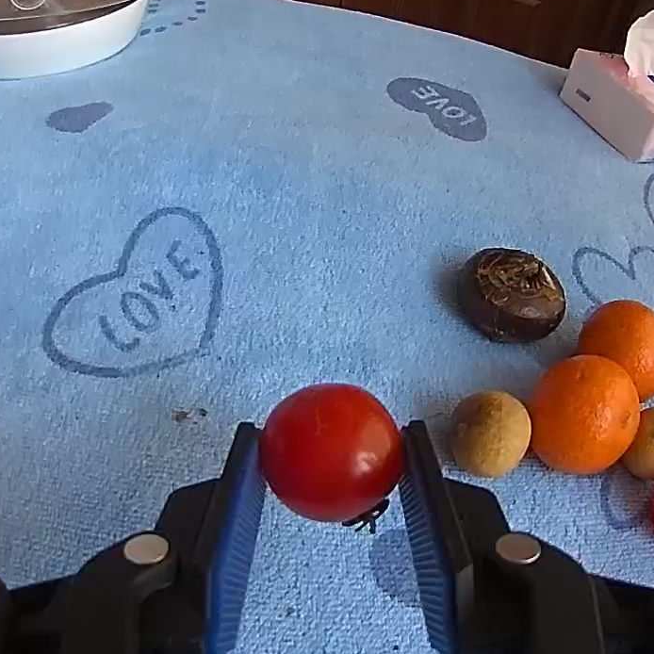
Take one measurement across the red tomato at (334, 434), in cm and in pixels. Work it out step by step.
Real size ≈ 2.8 cm
Edge pixels: (326, 522), (340, 384)
Apparent size = sqrt((340 - 326)^2 + (522 - 384)^2) = 139 px
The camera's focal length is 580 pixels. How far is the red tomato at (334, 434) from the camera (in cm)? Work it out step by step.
Depth = focal length * real size / apparent size = 580 * 2.8 / 139 = 11.7 cm
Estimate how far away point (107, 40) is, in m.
0.307
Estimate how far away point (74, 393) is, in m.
0.161
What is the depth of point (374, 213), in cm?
25.1
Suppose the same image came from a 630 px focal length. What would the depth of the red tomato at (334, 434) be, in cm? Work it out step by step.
Depth = focal length * real size / apparent size = 630 * 2.8 / 139 = 12.7 cm
